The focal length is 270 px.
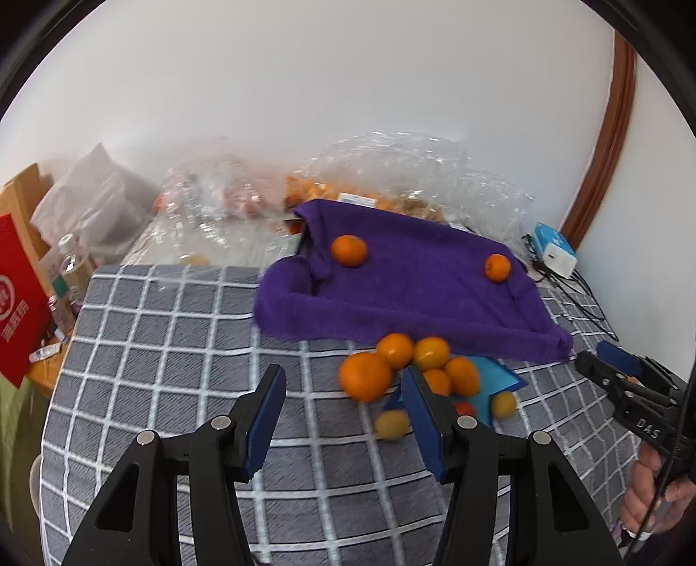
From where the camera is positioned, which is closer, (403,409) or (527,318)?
(403,409)

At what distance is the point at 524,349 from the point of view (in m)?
0.249

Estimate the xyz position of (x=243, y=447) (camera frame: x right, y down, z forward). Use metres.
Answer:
(-0.029, 0.042, 0.065)

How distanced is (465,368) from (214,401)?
20.7 cm

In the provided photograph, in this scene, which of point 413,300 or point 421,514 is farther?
point 413,300

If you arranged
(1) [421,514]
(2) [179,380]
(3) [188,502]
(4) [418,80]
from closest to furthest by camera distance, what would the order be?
(3) [188,502]
(1) [421,514]
(2) [179,380]
(4) [418,80]

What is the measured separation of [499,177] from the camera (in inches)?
16.03

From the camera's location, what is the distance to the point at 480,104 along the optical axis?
14.11 inches

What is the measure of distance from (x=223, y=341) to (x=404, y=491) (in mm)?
188

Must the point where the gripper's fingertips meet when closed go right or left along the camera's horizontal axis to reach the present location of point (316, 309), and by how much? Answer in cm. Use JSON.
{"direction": "left", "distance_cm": 2.1}

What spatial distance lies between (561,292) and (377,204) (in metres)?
0.393

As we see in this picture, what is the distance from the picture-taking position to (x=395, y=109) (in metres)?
0.376

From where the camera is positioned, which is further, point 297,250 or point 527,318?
point 527,318

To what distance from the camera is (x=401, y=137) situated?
1.185ft

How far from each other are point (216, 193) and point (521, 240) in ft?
2.020

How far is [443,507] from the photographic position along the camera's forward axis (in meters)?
0.140

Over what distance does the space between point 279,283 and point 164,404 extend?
0.457ft

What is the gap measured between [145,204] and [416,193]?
556 mm

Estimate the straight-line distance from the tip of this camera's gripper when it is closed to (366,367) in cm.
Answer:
6.8

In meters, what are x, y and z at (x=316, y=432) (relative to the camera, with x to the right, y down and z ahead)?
(-0.020, 0.094, 0.176)

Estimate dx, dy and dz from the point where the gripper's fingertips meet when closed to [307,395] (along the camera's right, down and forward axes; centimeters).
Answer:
(-2.8, 3.7, 6.6)

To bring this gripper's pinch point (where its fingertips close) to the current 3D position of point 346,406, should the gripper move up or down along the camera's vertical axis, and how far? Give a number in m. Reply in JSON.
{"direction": "down", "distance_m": 0.046}

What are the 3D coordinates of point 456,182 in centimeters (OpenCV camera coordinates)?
(20.5, -21.8, 42.2)

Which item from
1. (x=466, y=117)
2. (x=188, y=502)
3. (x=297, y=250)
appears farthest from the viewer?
(x=466, y=117)

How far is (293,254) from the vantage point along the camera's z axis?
26.2 cm

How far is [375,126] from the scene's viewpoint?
397 mm

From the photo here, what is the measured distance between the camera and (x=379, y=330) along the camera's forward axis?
0.229m
